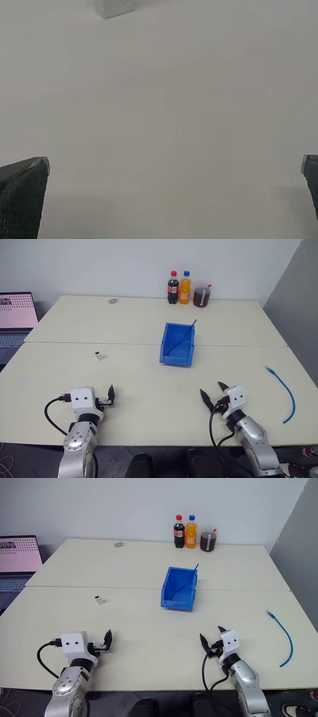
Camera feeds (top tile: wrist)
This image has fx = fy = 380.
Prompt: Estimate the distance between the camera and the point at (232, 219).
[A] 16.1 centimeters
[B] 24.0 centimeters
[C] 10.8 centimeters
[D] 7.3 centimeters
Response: C

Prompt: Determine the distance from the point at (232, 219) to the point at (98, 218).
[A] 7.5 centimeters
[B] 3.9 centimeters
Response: B

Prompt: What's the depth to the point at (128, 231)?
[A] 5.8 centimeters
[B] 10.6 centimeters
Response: B

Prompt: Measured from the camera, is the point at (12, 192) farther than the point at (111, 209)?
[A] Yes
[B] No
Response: B

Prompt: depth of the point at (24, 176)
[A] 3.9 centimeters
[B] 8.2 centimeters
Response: B

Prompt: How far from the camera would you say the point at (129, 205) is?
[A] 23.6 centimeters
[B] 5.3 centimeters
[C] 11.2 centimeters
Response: C

